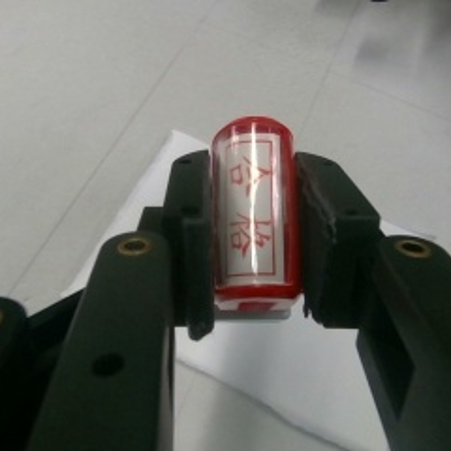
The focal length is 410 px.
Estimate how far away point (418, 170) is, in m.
0.242
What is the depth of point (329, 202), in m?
0.088
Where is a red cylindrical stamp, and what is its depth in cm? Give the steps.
Pixel: (254, 224)
Opposite edges: (252, 117), (258, 310)
Apparent size = √((258 − 252)² + (310 − 117)²) = 193 px
True size ≈ 4.9 cm
Distance = focal length × true size ÷ apparent size = 410 × 4.9 ÷ 193 = 10.4 cm
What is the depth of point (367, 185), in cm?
23.2
